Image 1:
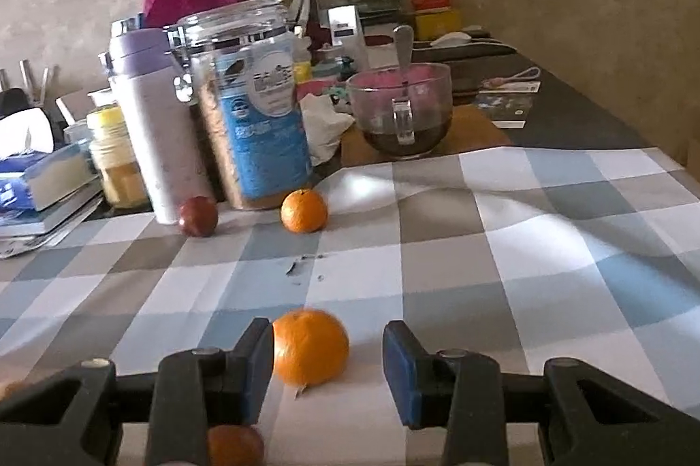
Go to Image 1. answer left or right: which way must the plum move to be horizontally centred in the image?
right
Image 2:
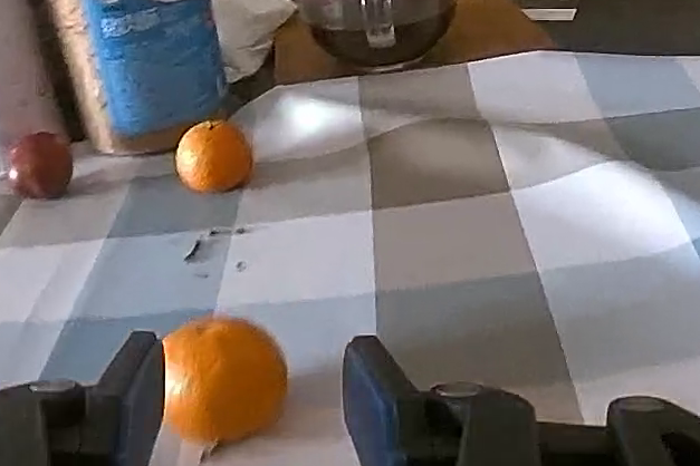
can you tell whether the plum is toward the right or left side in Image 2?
left
